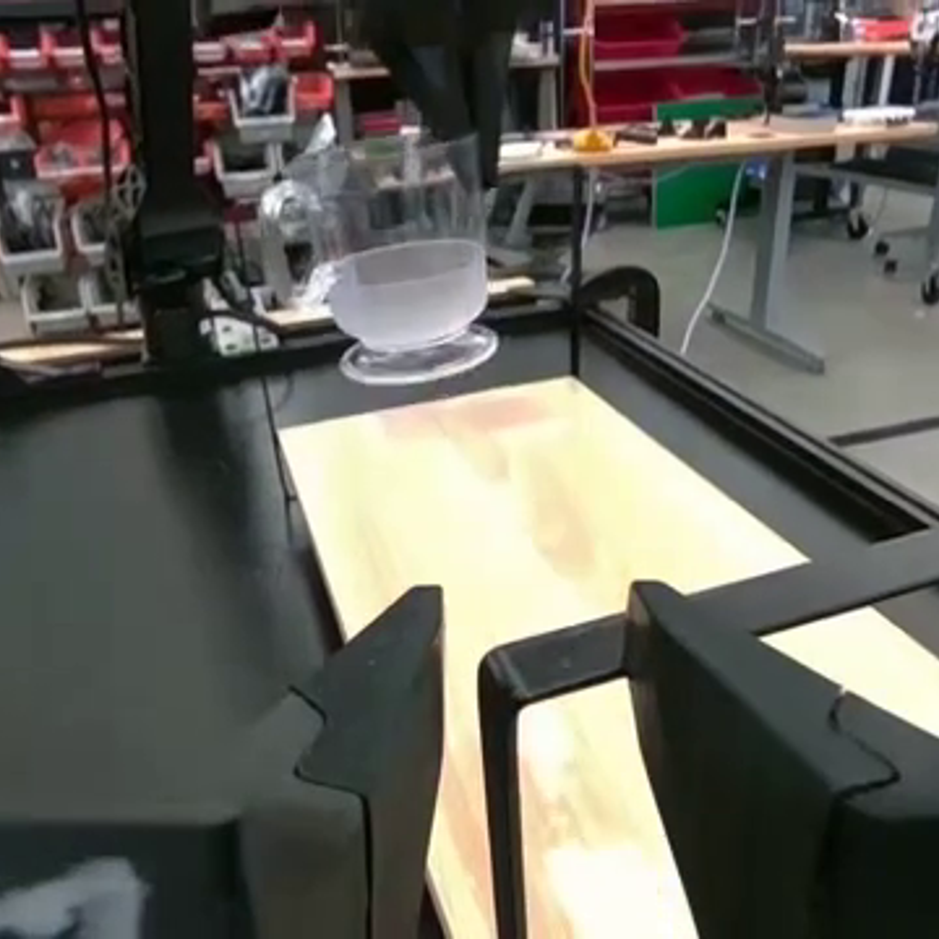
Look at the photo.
Question: What's the forward offset of the board at (496, 494) from the fingertips along the tool axis? Answer in a sentence.
Answer: Projected onto the approach axis, the distance from the fingertips to the board at (496, 494) comes to 310 mm.

